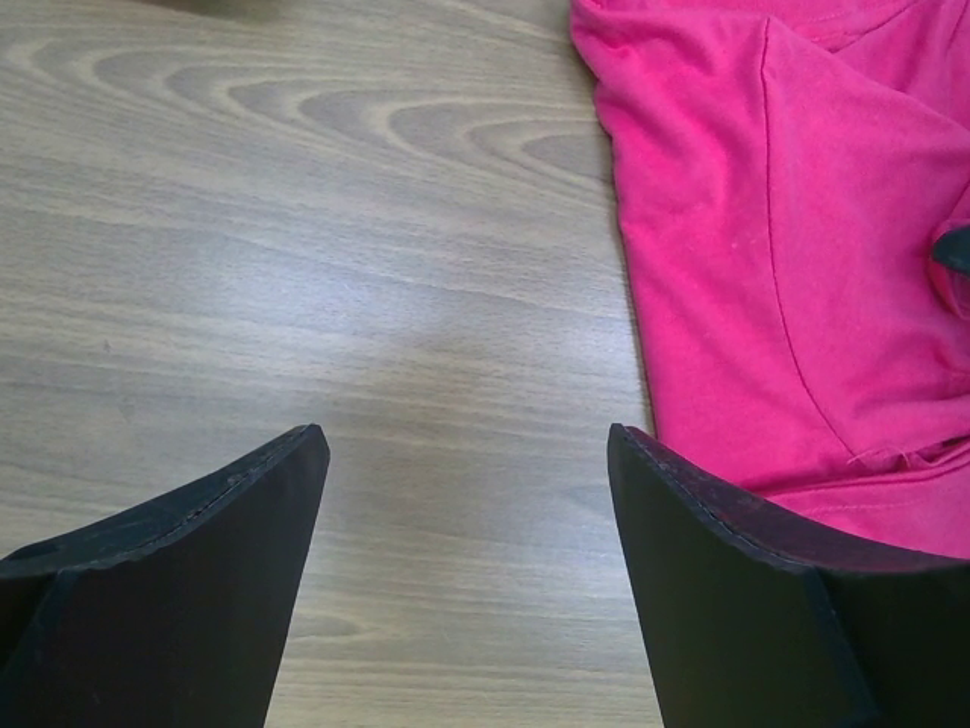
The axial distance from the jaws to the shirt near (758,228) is 4.8 in.
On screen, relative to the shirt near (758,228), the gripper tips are lower.
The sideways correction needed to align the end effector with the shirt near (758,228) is 4.7 in to the right.
